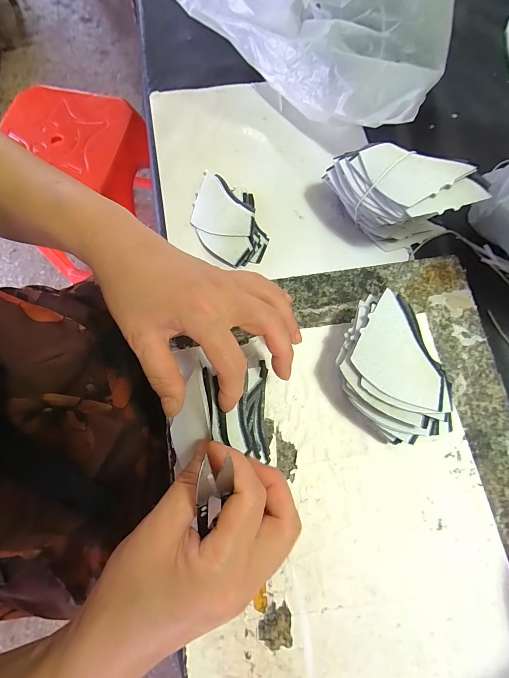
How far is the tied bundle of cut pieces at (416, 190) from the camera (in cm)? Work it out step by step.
Edge pixels: (369, 237), (473, 165)
Actual span: about 12.7 cm
Span in the image = sqrt((473 - 369)^2 + (237 - 165)^2) = 126 px
Focal length: about 310 px
Distance from the camera = focal length * actual span / span in the image = 310 * 12.7 / 126 = 31.2 cm
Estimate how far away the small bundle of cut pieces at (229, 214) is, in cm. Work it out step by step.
Edge pixels: (193, 202), (267, 246)
Actual span: about 9.7 cm
Span in the image = sqrt((267 - 193)^2 + (246 - 202)^2) = 86 px
Distance from the camera = focal length * actual span / span in the image = 310 * 9.7 / 86 = 35.0 cm
